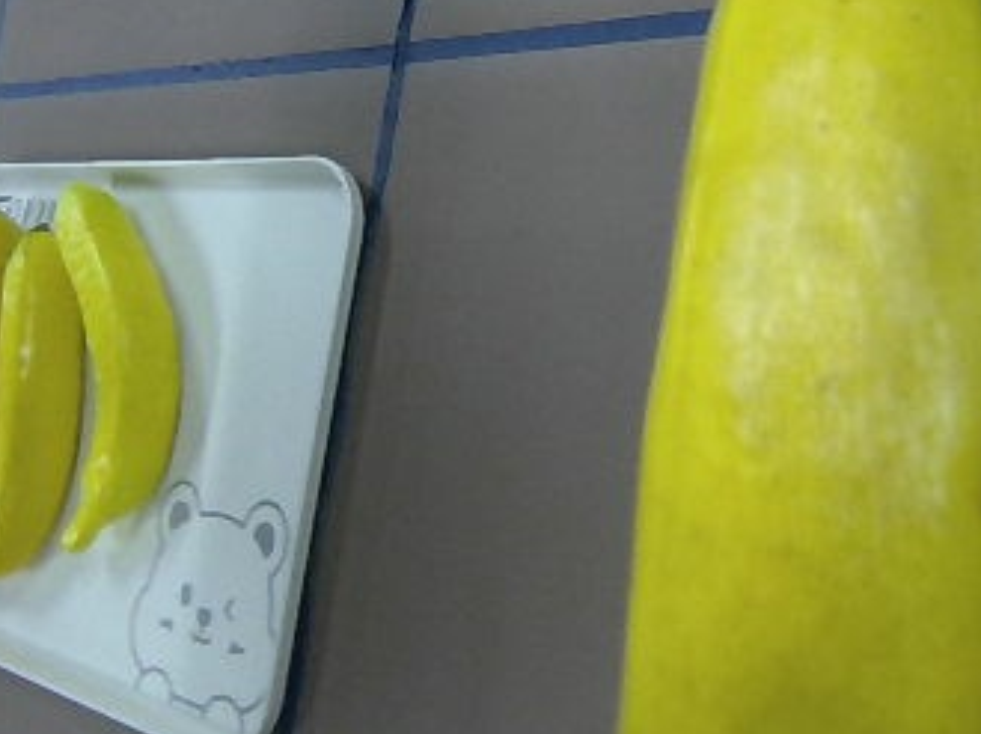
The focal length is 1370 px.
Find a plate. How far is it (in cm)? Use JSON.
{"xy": [162, 628], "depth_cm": 64.4}
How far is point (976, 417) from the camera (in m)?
0.126
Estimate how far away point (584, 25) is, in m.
0.555
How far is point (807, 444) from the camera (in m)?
0.124
